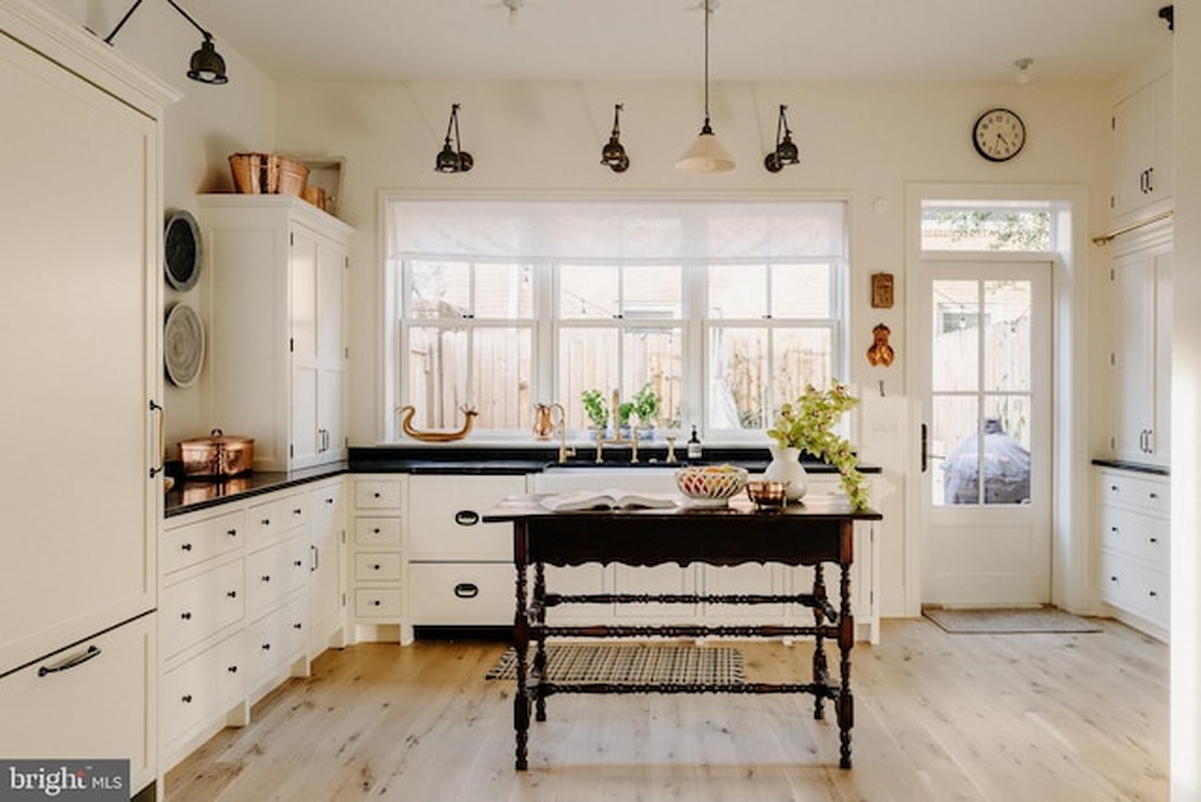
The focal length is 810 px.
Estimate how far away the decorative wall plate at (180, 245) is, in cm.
380.1
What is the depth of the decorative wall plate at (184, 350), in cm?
382.2
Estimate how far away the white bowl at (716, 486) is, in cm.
300.4
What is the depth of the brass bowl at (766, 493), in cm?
288.7
